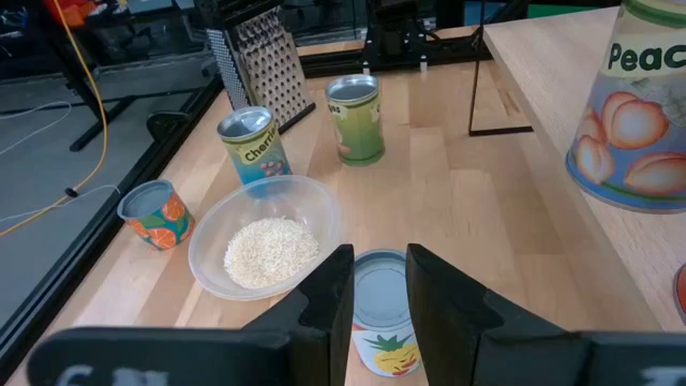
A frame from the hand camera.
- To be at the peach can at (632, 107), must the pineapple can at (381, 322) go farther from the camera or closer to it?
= closer
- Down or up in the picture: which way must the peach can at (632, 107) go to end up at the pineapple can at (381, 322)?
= down
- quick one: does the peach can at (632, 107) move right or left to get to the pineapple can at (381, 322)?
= left
